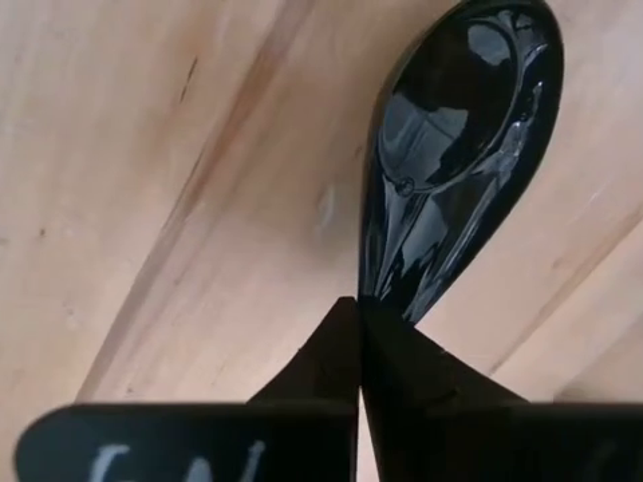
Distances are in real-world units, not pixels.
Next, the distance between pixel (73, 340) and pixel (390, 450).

3.4 inches

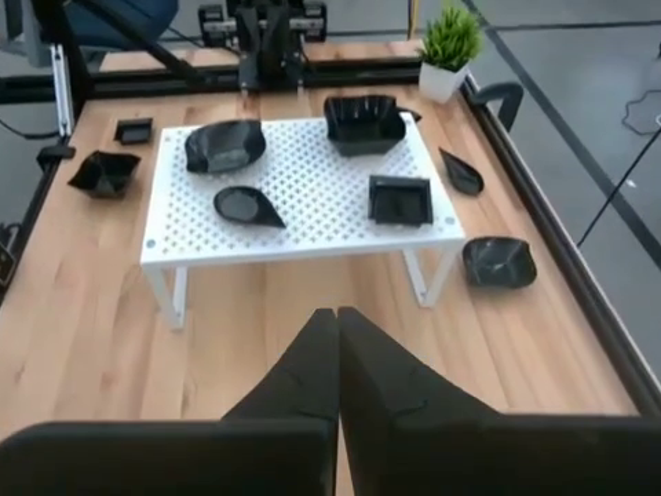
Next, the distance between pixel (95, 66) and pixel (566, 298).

43.4 inches

